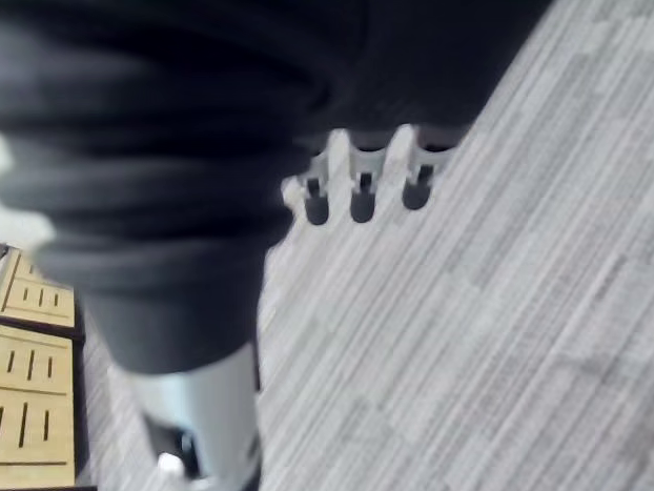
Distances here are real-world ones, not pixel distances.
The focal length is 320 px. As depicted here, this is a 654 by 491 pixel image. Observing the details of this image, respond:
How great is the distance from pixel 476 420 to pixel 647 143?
474mm

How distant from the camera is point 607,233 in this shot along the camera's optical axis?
18.05 inches

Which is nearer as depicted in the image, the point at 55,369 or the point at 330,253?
the point at 330,253

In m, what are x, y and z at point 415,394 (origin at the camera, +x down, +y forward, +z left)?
(0.248, 0.520, -0.147)

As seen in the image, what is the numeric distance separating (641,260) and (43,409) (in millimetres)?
1806

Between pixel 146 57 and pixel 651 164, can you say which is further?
pixel 651 164

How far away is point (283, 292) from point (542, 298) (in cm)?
58.9

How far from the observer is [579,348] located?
1.373 feet

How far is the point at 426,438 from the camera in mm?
480

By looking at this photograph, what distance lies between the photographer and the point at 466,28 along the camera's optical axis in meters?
0.065

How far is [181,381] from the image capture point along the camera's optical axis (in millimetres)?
58

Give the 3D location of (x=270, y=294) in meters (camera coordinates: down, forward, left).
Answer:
(0.142, 0.899, 0.162)

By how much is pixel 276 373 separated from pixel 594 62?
34.95 inches

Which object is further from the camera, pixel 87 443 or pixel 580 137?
pixel 87 443

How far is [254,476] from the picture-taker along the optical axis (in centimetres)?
7.2

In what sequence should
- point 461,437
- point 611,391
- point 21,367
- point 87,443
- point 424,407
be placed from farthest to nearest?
point 21,367 → point 87,443 → point 424,407 → point 461,437 → point 611,391

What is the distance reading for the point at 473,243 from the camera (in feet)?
1.893

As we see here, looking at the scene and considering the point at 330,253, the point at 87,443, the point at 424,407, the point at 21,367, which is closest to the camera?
the point at 424,407

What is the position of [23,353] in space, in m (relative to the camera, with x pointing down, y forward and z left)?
(0.483, 1.342, 1.355)

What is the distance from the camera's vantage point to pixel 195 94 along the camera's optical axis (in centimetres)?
4.8

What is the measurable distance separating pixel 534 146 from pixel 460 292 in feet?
0.972

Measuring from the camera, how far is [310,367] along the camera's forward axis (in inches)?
27.02

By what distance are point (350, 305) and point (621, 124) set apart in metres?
0.550
